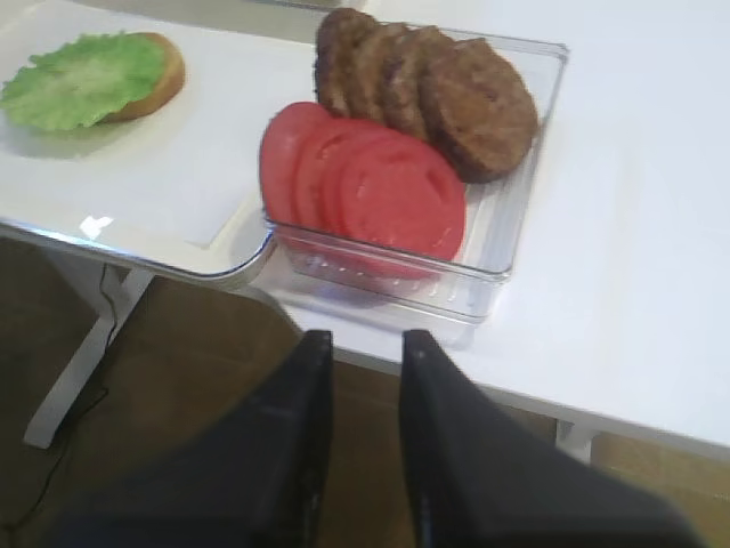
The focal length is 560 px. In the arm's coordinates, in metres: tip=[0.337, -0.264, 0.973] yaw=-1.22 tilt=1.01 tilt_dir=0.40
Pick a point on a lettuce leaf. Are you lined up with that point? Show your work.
Lettuce leaf: at (82, 82)
Going straight down, the gripper lands at: (393, 518)
Offset right in the picture ≈ -0.217 m
Offset up in the picture ≈ 0.292 m
Picture right, in the arm's axes = (cos(yaw), sin(yaw)) = (cos(-1.22), sin(-1.22)) = (0.344, -0.939)
Picture up, in the arm's axes = (-sin(yaw), cos(yaw)) = (0.939, 0.344)
Move = offset right × picture right + offset up × picture up = -0.217 × (0.344, -0.939) + 0.292 × (0.939, 0.344) = (0.200, 0.304) m
New position = tip + move = (0.337, -0.264) + (0.200, 0.304) = (0.537, 0.040) m
Distance to move = √(0.200² + 0.304²) = 0.364 m
Lined up (within 0.02 m)? 0.364 ≥ 0.02, so no
